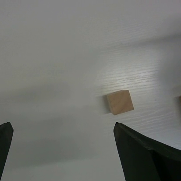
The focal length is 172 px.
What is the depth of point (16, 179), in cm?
29.7
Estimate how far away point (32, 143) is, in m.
0.29
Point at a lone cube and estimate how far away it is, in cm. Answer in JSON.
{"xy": [119, 101], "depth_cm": 24.3}
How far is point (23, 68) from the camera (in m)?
0.28
